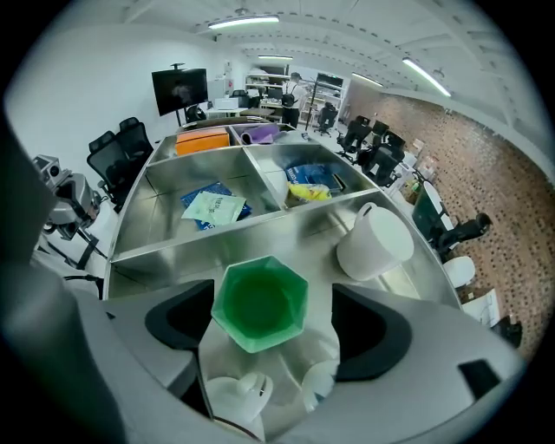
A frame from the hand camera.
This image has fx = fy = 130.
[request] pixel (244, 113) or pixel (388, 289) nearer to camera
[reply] Pixel (388, 289).
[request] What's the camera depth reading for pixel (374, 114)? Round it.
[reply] About 316 cm.
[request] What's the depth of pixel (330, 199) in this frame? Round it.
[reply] About 18 cm.
